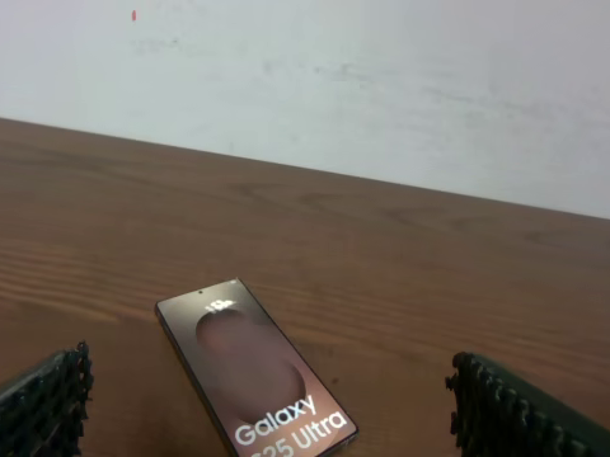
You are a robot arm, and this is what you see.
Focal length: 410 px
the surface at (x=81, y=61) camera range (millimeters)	530
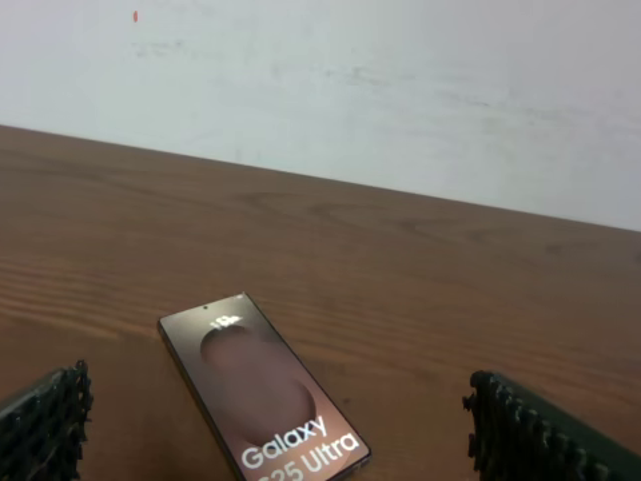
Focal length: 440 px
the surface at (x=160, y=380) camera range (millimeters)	283
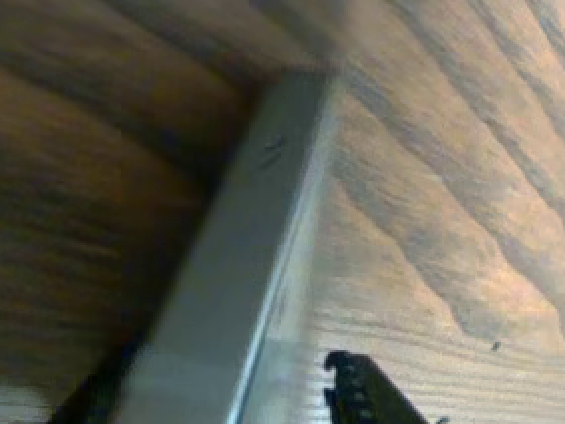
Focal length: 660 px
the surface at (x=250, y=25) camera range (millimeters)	79
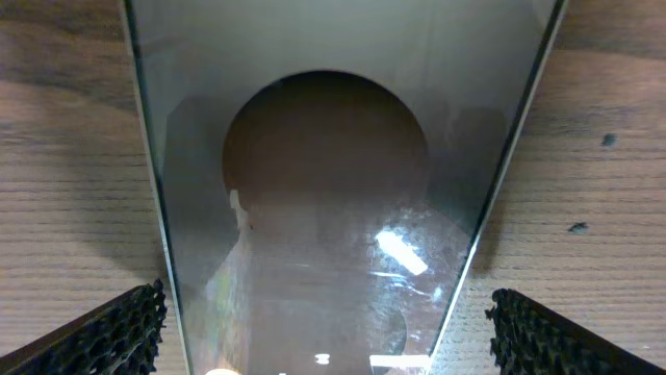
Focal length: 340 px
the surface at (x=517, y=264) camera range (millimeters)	101
